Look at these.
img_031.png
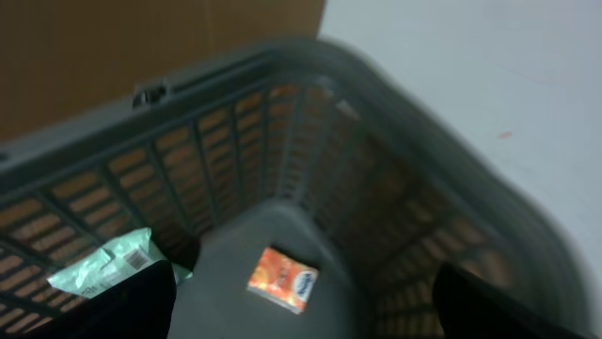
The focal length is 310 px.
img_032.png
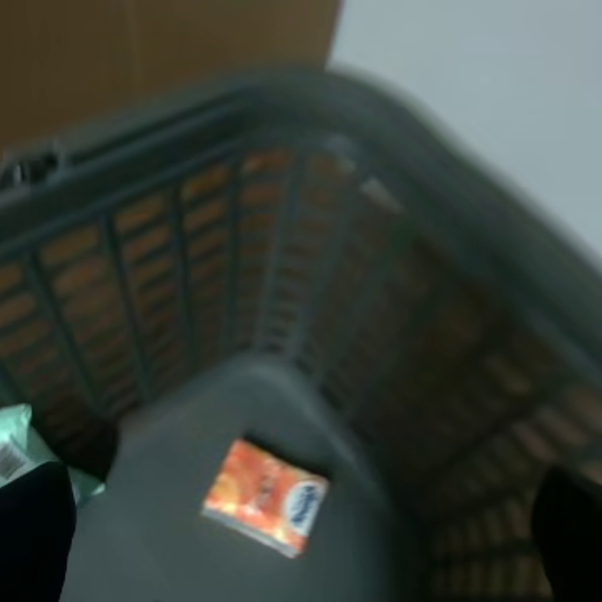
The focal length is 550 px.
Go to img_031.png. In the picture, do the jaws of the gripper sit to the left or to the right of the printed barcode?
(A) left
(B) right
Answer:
B
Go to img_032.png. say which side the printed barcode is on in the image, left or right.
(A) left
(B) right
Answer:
A
